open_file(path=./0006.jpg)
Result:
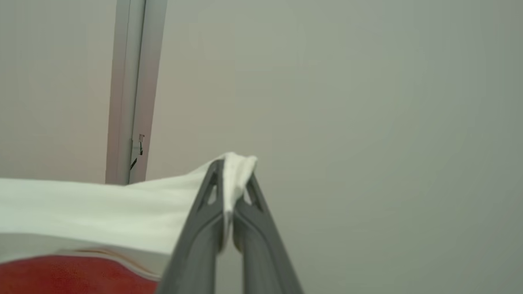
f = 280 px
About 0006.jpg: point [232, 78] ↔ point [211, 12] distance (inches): 3.8
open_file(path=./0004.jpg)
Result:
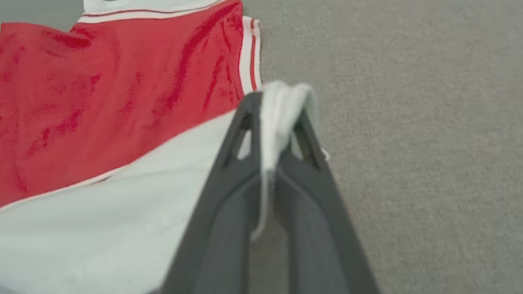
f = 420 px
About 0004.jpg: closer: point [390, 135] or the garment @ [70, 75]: point [390, 135]
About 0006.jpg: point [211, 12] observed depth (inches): 15.8
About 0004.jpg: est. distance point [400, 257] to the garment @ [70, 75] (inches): 11.8
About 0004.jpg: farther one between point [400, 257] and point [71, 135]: point [71, 135]
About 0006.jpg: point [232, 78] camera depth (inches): 16.7
